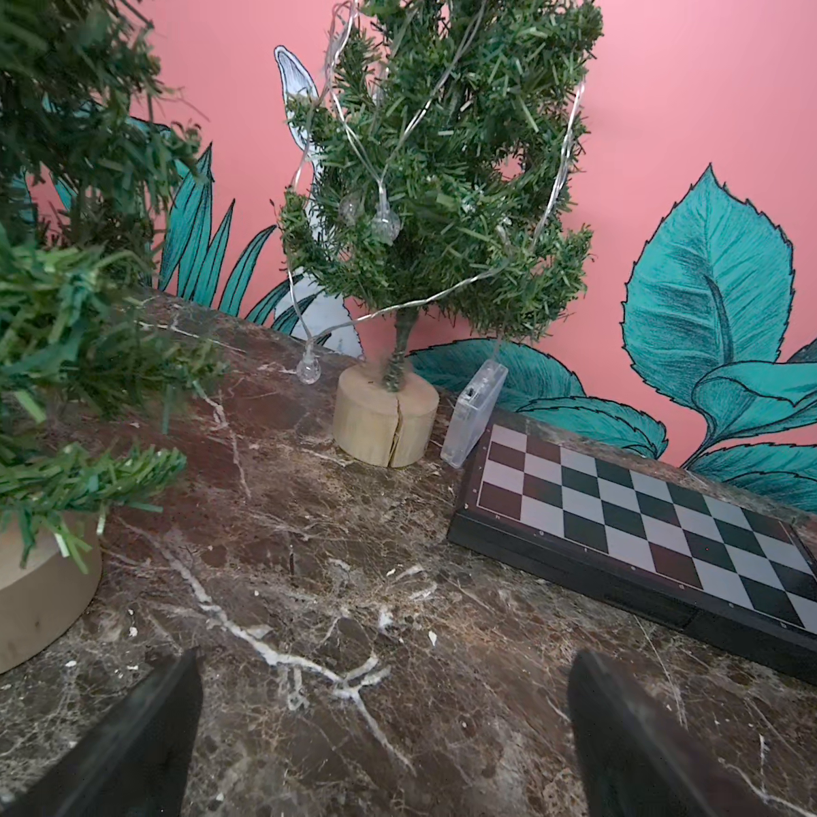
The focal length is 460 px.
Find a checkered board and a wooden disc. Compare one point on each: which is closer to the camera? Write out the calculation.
Checkered board: pixel (698, 563), depth ~ 33.5 cm
Wooden disc: pixel (380, 421), depth ~ 38.7 cm
Comparison: 33.5 < 38.7
Answer: checkered board
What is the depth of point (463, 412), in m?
0.348
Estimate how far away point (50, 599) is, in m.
0.222
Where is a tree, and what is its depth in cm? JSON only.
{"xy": [481, 63], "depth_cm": 25.3}
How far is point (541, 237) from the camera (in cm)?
31.4
